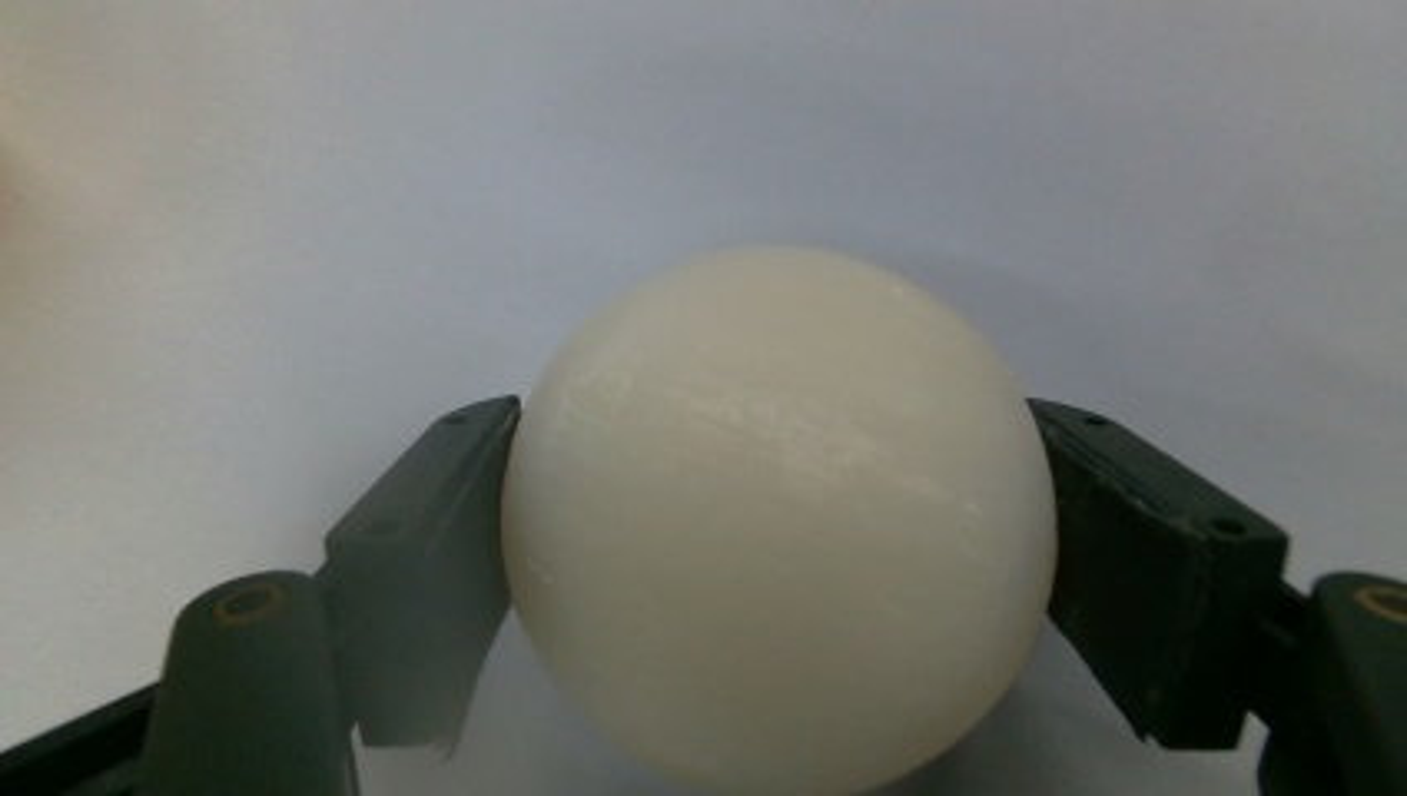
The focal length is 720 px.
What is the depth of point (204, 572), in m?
0.123
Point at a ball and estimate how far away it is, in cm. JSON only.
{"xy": [778, 505], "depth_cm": 6.9}
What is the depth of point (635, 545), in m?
0.070
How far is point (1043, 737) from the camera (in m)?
0.106
